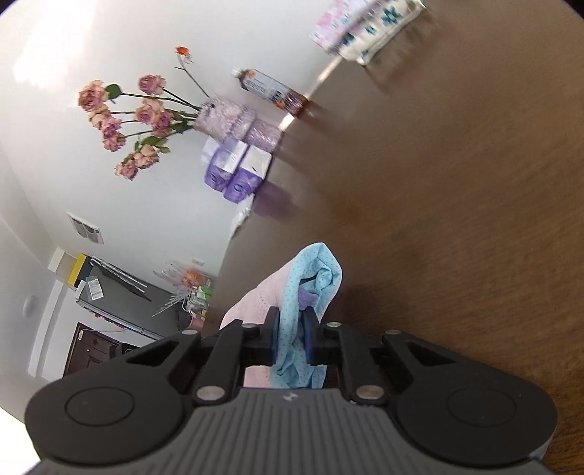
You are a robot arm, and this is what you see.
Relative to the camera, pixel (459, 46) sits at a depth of 157 mm.
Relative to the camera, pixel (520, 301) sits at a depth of 77 mm.
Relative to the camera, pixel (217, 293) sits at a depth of 617 mm.
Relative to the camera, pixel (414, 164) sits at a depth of 173 mm.
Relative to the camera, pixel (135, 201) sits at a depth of 1336 mm.
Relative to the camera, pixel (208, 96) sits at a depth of 655 mm.
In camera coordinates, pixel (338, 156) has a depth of 302 mm.
